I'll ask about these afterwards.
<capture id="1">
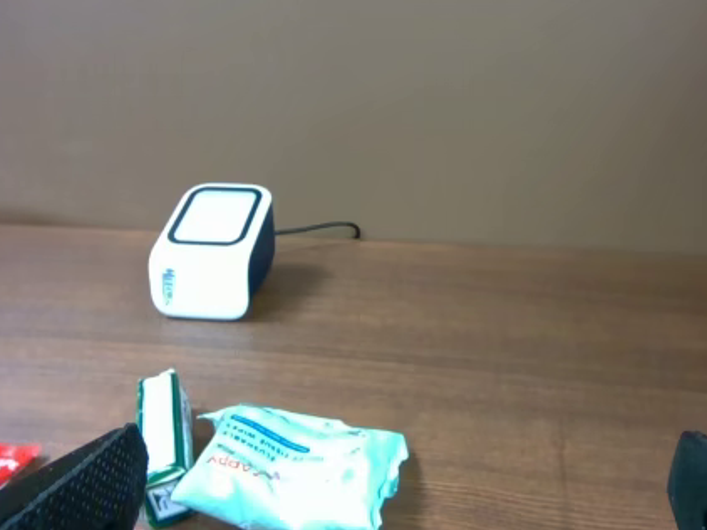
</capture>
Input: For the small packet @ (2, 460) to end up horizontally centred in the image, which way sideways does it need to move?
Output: Right.
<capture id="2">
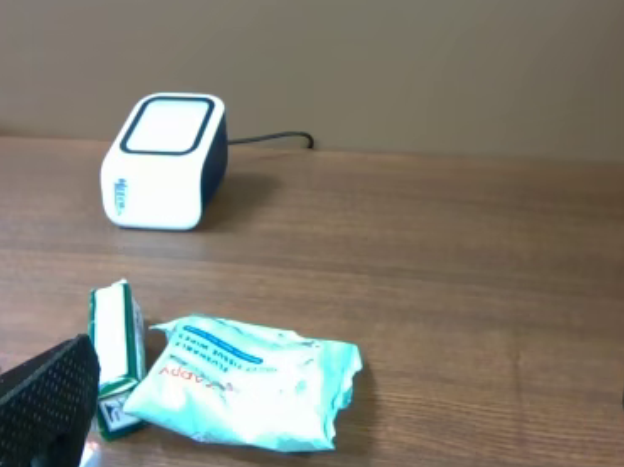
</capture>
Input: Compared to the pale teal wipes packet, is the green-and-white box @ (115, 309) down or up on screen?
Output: Up.
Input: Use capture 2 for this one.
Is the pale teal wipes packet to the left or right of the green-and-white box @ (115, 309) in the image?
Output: Right.
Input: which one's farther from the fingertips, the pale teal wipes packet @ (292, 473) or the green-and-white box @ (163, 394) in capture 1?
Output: The green-and-white box.
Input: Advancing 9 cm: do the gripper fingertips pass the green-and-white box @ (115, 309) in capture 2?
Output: No.
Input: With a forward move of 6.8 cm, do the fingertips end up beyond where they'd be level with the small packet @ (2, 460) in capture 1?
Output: No.
